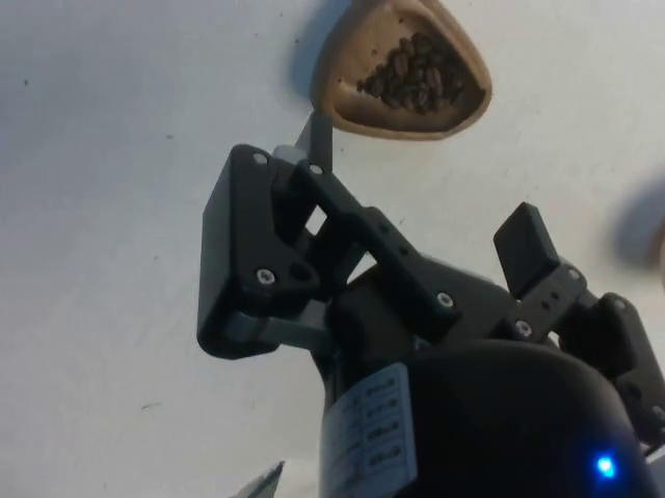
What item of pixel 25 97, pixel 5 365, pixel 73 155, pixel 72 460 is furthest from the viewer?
pixel 72 460

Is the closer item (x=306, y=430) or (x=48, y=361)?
(x=48, y=361)

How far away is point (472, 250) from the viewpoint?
1.438 feet

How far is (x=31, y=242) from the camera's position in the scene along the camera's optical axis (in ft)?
1.21

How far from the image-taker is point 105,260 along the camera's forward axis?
38.7cm

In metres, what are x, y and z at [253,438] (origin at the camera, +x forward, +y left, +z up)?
(0.558, 0.072, -0.157)

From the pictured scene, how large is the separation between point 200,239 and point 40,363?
0.16 m

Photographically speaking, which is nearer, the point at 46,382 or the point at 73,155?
the point at 73,155

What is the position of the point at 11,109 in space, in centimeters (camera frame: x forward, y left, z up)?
(31.0, 15.7, 7.3)

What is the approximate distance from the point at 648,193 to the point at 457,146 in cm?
15.2

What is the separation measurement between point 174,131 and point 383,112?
4.37 inches

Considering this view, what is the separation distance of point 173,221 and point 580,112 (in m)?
0.25

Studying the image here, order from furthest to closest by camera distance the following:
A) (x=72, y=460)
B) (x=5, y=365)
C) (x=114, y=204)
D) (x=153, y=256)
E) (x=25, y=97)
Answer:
1. (x=72, y=460)
2. (x=5, y=365)
3. (x=153, y=256)
4. (x=114, y=204)
5. (x=25, y=97)

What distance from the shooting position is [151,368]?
1.533ft

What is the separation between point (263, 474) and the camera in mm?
604

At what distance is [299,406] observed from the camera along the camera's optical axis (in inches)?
21.12

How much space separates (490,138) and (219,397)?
292 millimetres

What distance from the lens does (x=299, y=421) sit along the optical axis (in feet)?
1.81

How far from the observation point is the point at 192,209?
371 millimetres

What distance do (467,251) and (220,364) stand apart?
20.1 cm

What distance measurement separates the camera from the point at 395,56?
12.49 inches

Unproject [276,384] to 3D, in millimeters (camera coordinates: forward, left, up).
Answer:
(509, 47, -100)
